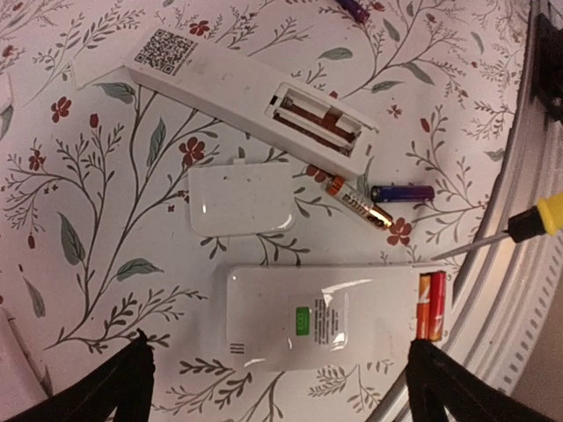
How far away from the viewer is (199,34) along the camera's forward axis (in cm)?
16.9

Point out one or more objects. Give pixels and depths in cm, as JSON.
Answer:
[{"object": "white remote control", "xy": [321, 316], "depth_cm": 14.3}, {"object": "loose white cover", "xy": [242, 198], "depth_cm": 15.1}]

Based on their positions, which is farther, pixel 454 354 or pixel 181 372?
pixel 454 354

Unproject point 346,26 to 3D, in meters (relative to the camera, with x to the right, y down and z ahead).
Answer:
(0.049, -0.132, 0.189)

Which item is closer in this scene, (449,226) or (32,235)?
(32,235)

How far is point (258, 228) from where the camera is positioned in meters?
0.151

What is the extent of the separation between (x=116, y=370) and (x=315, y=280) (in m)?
0.101

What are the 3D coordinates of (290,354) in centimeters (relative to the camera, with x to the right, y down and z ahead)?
(0.6, 7.4, 13.8)

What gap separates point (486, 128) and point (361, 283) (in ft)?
0.564

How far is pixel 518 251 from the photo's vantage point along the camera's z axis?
19.1cm

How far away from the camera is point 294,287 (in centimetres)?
14.3

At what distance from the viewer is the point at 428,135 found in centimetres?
18.8

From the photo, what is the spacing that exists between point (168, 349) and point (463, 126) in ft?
0.823

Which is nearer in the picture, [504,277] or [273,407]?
[273,407]

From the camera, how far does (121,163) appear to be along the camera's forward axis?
0.152 metres

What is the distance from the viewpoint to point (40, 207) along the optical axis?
0.459 ft

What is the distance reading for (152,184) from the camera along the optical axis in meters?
0.154

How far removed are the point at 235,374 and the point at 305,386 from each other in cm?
4.2
